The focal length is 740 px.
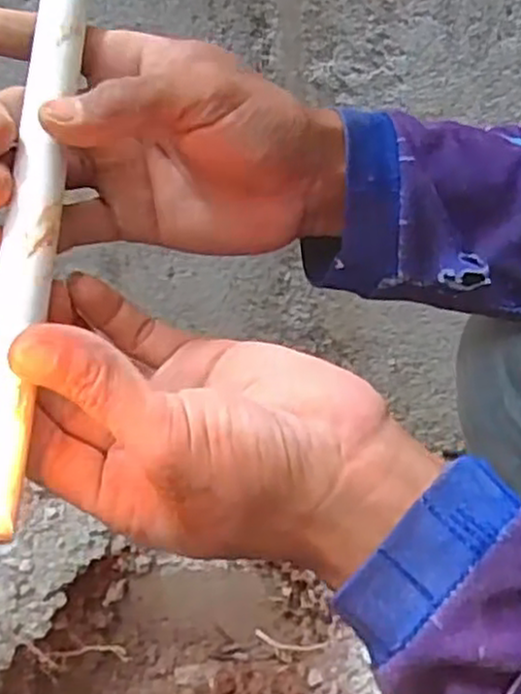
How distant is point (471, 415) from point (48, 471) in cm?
24.0

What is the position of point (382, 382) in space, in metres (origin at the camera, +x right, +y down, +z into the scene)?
(0.137, 0.036, 0.844)

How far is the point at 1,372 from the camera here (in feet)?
0.848

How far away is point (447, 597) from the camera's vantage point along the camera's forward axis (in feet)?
0.802

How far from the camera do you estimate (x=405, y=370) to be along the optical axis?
83.8 cm

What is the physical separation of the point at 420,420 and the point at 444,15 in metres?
0.438

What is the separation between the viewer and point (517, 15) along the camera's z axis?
0.659 metres

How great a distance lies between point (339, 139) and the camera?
12.38 inches

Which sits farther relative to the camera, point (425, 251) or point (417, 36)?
point (417, 36)

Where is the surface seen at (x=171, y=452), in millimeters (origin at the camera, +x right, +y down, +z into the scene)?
(-28, 32, 247)

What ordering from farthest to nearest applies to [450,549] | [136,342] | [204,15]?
[204,15], [136,342], [450,549]

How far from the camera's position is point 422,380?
84.1 centimetres

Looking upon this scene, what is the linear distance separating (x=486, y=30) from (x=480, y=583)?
58.3 centimetres

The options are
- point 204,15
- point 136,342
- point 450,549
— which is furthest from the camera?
point 204,15

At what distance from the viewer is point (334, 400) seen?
27.1 centimetres

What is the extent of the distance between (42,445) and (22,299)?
0.191 ft

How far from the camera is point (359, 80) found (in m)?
0.694

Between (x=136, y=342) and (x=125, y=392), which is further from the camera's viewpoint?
(x=136, y=342)

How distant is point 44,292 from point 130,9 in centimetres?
50.5

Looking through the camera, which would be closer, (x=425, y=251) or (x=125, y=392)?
(x=125, y=392)

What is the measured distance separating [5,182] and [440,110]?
0.545m

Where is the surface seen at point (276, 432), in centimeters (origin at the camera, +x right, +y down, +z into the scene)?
(0.6, 2.7, 25.0)

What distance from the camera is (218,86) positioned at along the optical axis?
0.276 m
